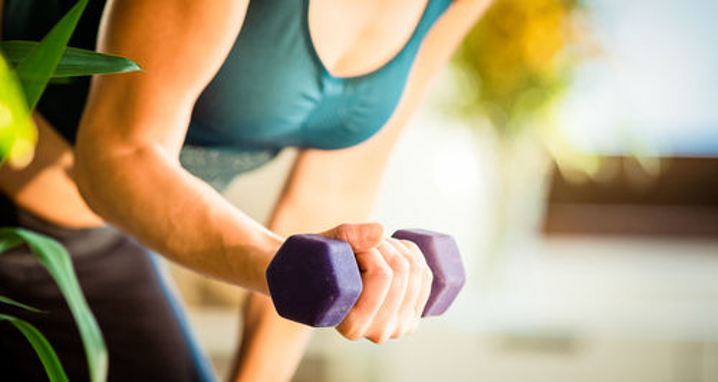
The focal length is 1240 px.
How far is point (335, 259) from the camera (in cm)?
97.1
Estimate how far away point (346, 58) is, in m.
1.195
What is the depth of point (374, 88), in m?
1.212
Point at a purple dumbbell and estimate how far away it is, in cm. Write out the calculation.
Position in the image: (338, 277)
Edges: (267, 283), (463, 266)
Span in pixels = √((463 − 267)² + (283 − 266)²) = 197 px
Actual span ≈ 15.5 cm
Distance from the camera = focal length × actual span ÷ span in pixels = 1240 × 15.5 ÷ 197 = 97.6 cm
